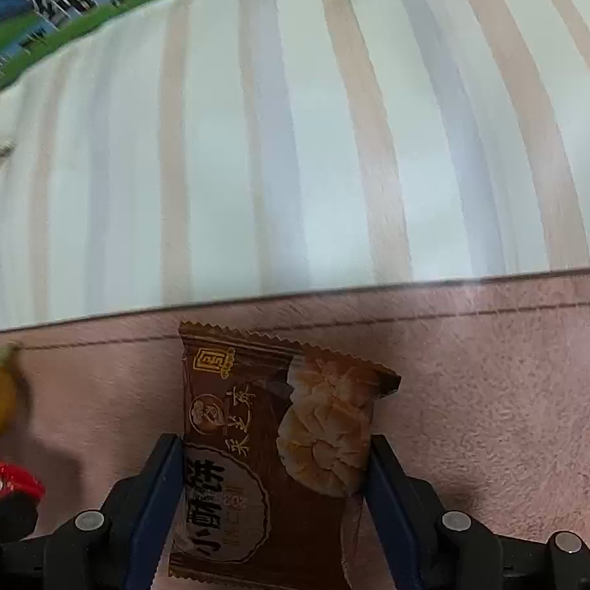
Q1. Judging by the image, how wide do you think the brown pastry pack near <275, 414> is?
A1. I'd say 5.1 centimetres.

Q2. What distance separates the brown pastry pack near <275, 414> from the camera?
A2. The depth is 10.6 centimetres.

